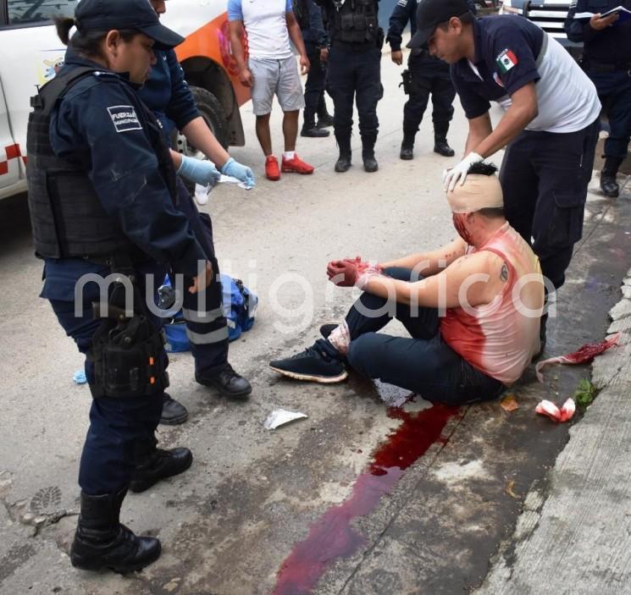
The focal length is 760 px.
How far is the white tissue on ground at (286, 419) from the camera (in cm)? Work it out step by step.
Opposite edges: (265, 429), (306, 414)
Actual span ≈ 18.8 cm
Span in pixels = √((306 - 265)² + (429 - 414)²) = 44 px
Depth = focal length · actual span / span in pixels = 760 · 18.8 / 44 = 324.7 cm
